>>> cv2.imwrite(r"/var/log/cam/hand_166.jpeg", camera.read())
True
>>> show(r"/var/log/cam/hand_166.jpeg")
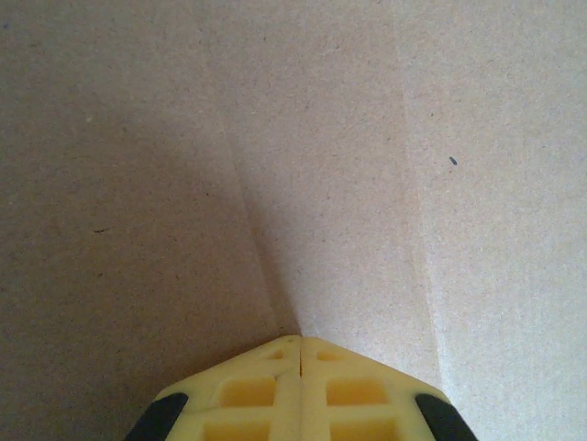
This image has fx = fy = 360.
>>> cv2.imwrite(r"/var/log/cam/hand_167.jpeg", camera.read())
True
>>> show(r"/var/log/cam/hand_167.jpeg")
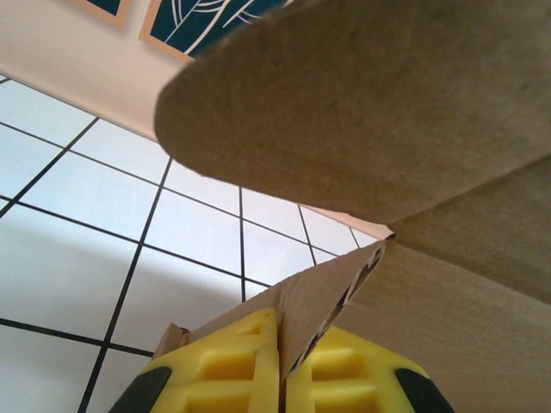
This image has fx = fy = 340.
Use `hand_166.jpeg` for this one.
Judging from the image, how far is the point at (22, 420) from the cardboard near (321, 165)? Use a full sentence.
The estimated distance from the cardboard near (321, 165) to the point at (22, 420) is 3.2 in.

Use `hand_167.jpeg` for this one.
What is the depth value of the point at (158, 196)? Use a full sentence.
Measured from the camera, the point at (158, 196) is 14.2 in away.

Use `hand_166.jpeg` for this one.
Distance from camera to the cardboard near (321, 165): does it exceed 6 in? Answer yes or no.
no

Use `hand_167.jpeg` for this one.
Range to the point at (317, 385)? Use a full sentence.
The range from the camera to the point at (317, 385) is 2.3 in.

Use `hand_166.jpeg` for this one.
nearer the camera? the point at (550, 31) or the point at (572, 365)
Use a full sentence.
In the depth comparison of the point at (550, 31) and the point at (572, 365), the closer one is the point at (550, 31).

